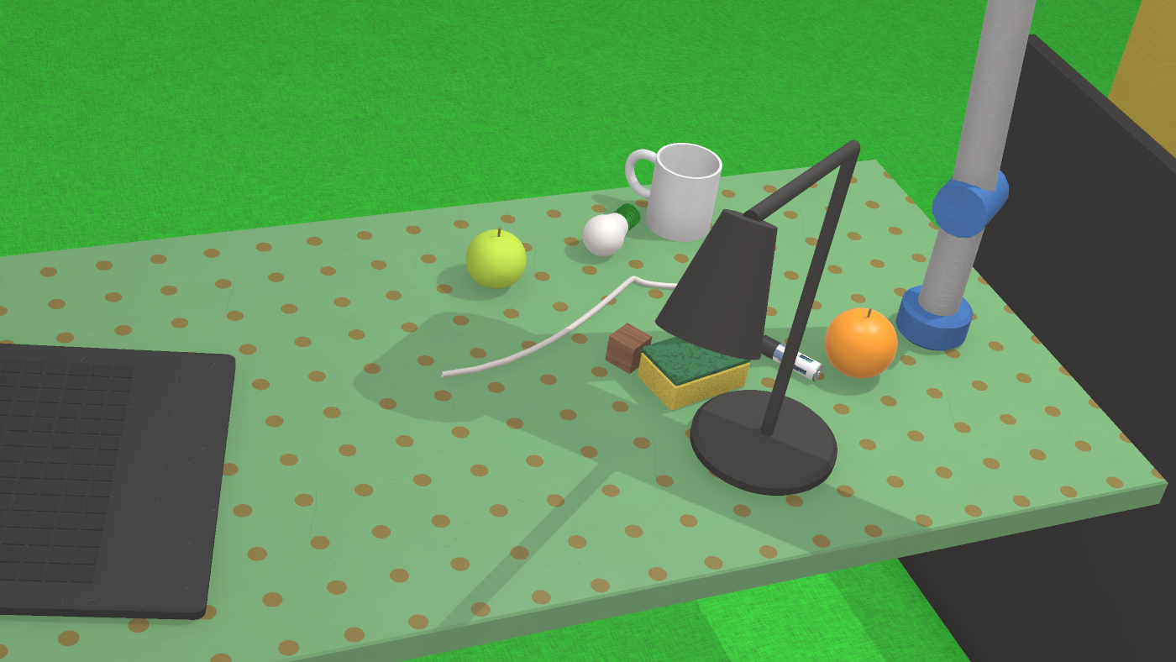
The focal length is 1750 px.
Q: What's the distance to the sponge at x=689, y=372 from the camera position? Answer in a sentence.
A: In camera coordinates, the sponge at x=689, y=372 has a depth of 5.3 ft.
Q: What's the distance to the laptop at x=110, y=480 from the camera position? Answer in a sentence.
A: In camera coordinates, the laptop at x=110, y=480 has a depth of 4.7 ft.
Q: What's the distance to the battery at x=802, y=361 from the camera position? Answer in a sentence.
A: In camera coordinates, the battery at x=802, y=361 has a depth of 5.5 ft.
Q: What's the distance to the bulb at x=610, y=230 from the camera position? Answer in a sentence.
A: In camera coordinates, the bulb at x=610, y=230 has a depth of 5.8 ft.
Q: What's the distance to the point at x=907, y=613 from the camera position? Answer in a sentence.
A: In camera coordinates, the point at x=907, y=613 has a depth of 7.6 ft.
Q: What's the distance to the point at x=662, y=228 from the camera position? Answer in a sentence.
A: In camera coordinates, the point at x=662, y=228 has a depth of 6.0 ft.
